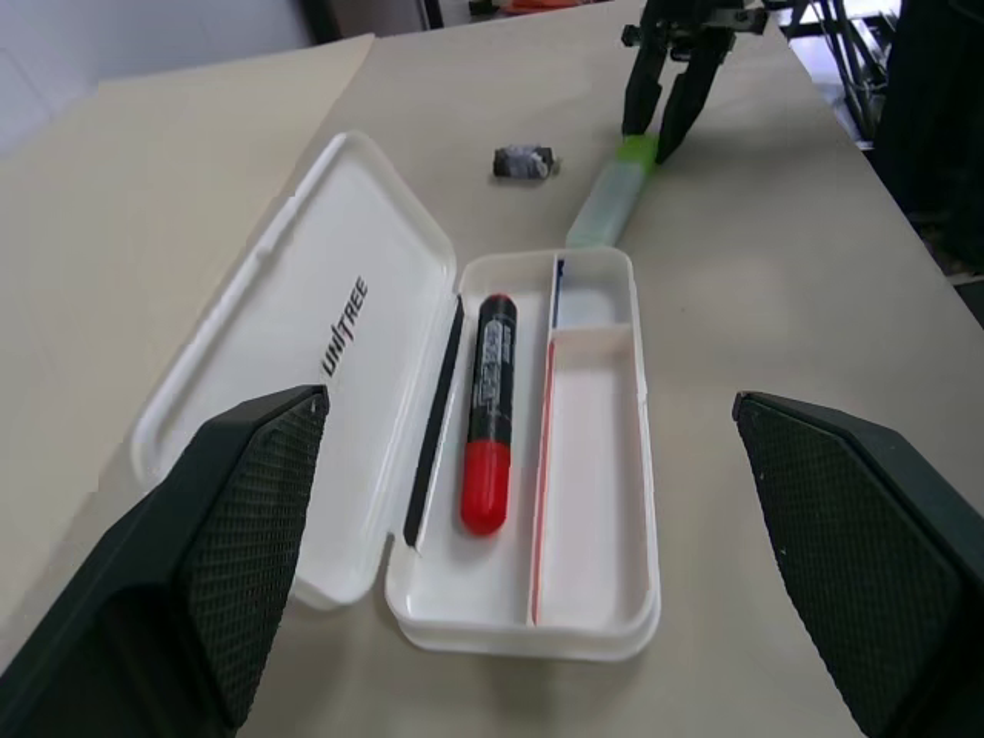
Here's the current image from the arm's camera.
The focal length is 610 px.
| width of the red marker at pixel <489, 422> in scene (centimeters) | 1.6 |
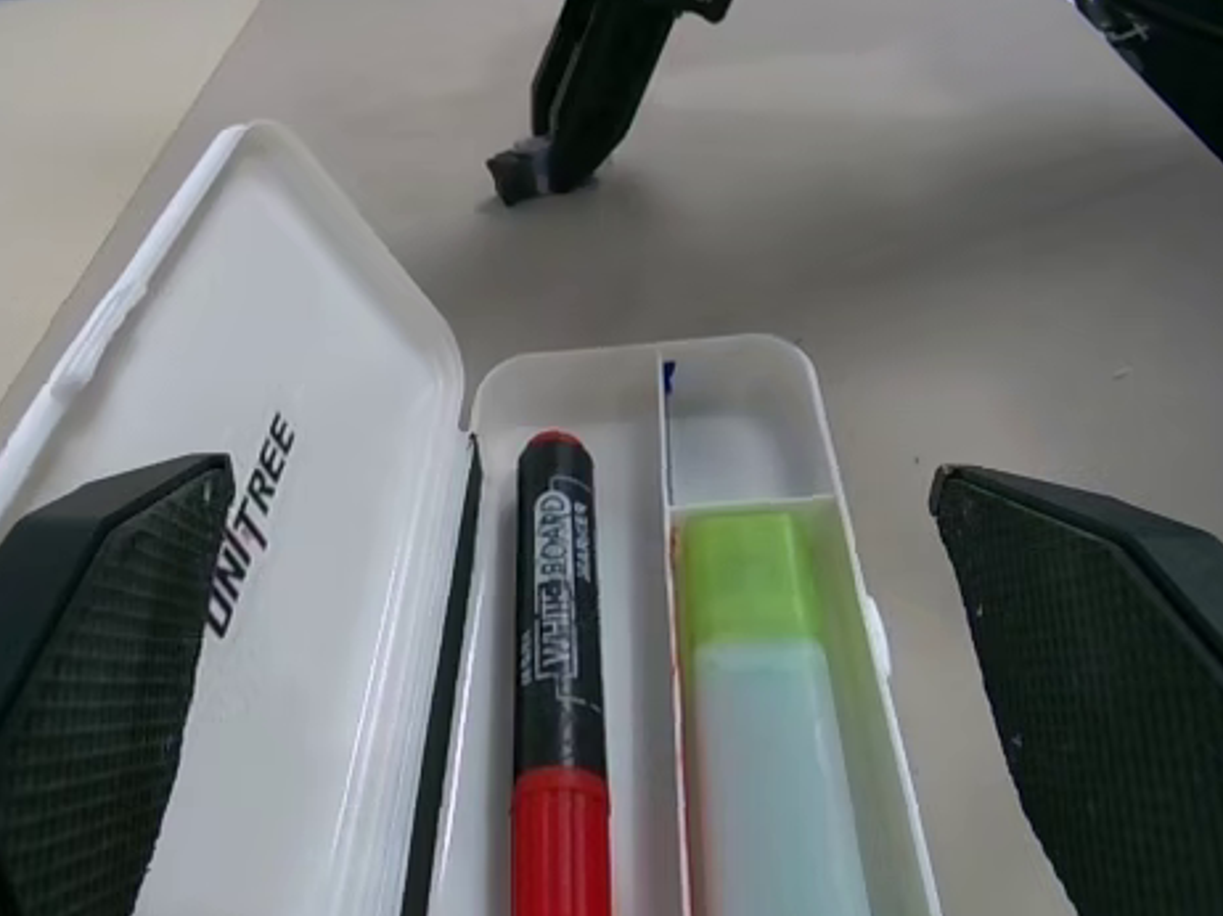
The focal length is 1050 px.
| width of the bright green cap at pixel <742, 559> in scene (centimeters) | 2.6 |
